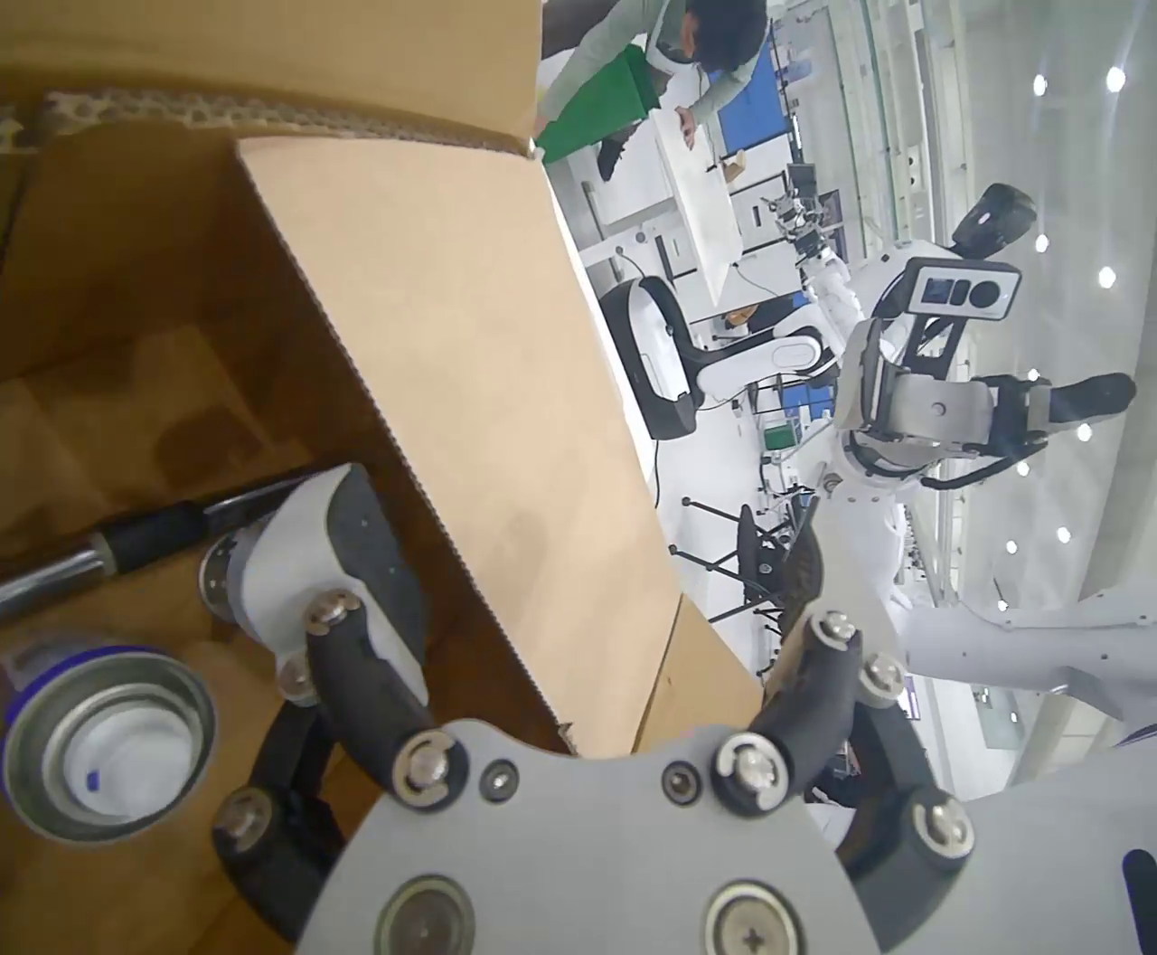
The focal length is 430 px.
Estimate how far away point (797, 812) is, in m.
0.055
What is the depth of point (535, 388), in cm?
15.4
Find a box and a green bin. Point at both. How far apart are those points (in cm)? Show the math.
Box: pixel (359, 336), depth ~ 9.8 cm
Green bin: pixel (616, 98), depth ~ 146.1 cm
Offset across the image ~ 131.7 cm
Depth offset = 146.1 - 9.8 = 136.3 cm
Straight-line distance = sqrt(offset across the image**2 + depth offset**2) = sqrt(131.7**2 + 136.3**2) = 189.5 cm
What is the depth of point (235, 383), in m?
0.200
